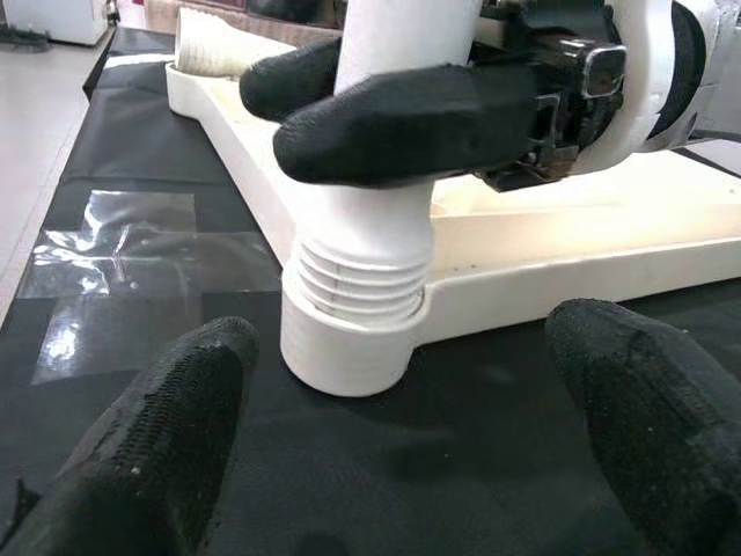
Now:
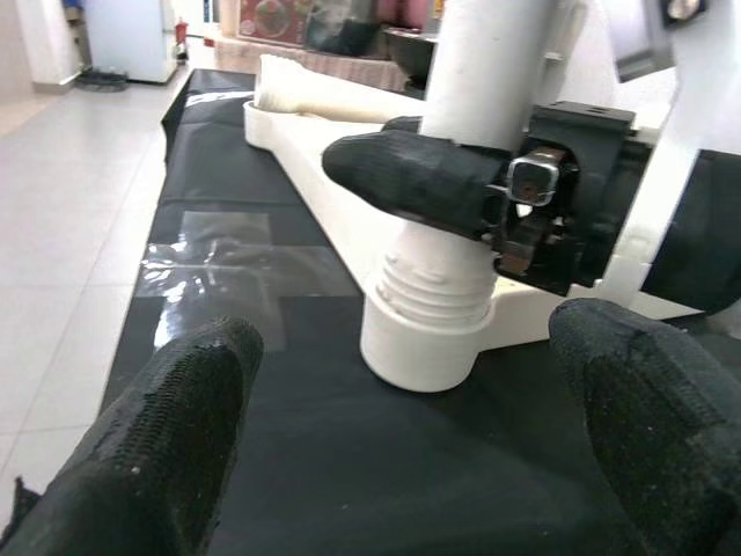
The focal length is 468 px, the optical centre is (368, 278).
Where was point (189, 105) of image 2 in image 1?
[107, 68]
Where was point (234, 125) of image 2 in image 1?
[158, 91]
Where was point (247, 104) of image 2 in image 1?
[168, 66]
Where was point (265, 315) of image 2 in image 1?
[182, 315]
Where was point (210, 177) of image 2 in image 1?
[126, 152]
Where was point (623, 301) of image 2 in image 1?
hidden
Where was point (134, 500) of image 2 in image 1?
on the gripper
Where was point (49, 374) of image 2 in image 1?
out of view
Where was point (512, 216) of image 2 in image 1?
moved
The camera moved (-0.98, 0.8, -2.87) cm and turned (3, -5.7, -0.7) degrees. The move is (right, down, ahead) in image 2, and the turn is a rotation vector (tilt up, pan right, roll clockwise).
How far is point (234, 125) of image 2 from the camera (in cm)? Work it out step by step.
In image 1: (158, 91)
Lens distortion: small
Without the rotation = (158, 91) rotated by (-3, 5.7, 0.7) degrees = (217, 123)
Shift in x = 217 − 234 = -17 px
Pixels from centre = 217 − 368 = -151 px
Depth = (focal length × move right − pixels from centre × move ahead) ÷ shift = (468 × (-0.98) − (-151) × (-2.87)) ÷ (-17) = (-458.64 − 433.37) ÷ (-17) = -892.01 ÷ (-17) = 52.5 cm
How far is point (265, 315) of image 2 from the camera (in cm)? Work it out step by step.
In image 1: (182, 315)
Lens distortion: small
Without the rotation = (182, 315) rotated by (-3, 5.7, 0.7) degrees = (233, 336)
Shift in x = 233 − 265 = -32 px
Pixels from centre = 233 − 368 = -135 px
Depth = (focal length × move right − pixels from centre × move ahead) ÷ shift = (468 × (-0.98) − (-135) × (-2.87)) ÷ (-32) = (-458.64 − 387.45) ÷ (-32) = -846.09 ÷ (-32) = 26.4 cm
